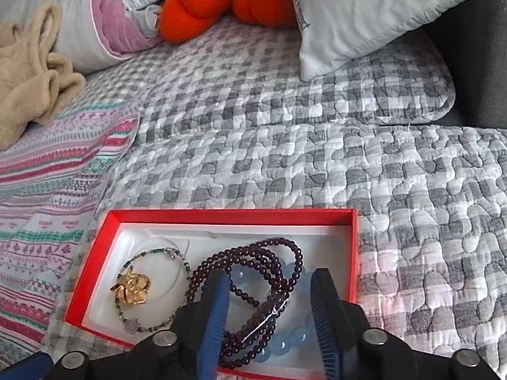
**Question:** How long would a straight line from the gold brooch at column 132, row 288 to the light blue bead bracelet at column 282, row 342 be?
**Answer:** about 109 millimetres

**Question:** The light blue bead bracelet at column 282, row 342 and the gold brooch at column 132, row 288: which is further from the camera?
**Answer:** the gold brooch

